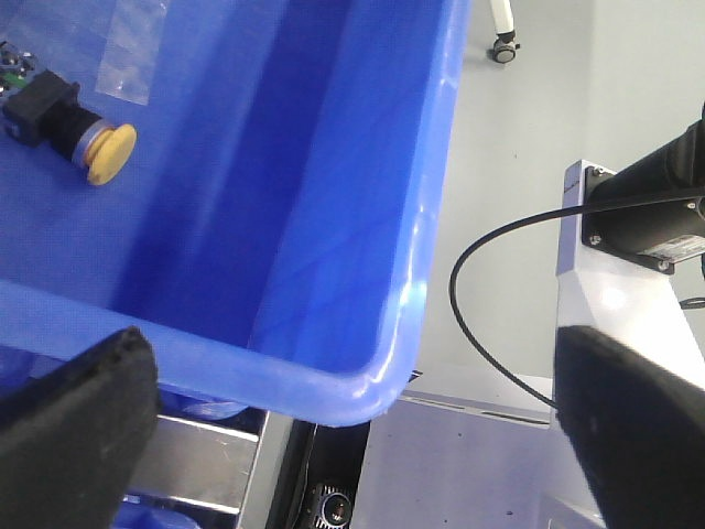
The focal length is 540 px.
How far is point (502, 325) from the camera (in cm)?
125.8
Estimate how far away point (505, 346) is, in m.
1.24
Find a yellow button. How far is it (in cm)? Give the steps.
Position in the image: (108, 153)
Edges: (88, 178), (130, 126)
Span in the image = sqrt((130 - 88)^2 + (178 - 126)^2) = 67 px
Physical span ≈ 3.6 cm
Depth = focal length * physical span / span in the image = 540 * 3.6 / 67 = 29.0 cm
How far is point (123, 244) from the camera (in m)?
0.30
